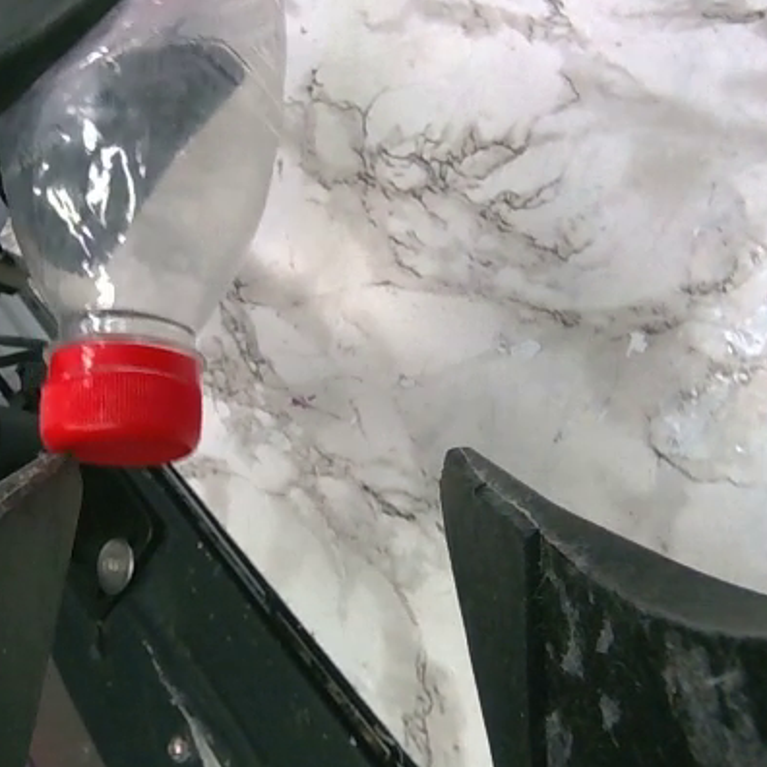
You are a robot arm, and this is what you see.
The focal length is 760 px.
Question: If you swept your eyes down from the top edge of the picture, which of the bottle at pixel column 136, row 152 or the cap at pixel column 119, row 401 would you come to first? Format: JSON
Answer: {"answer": "the bottle"}

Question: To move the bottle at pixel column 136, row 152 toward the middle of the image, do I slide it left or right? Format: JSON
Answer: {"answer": "right"}

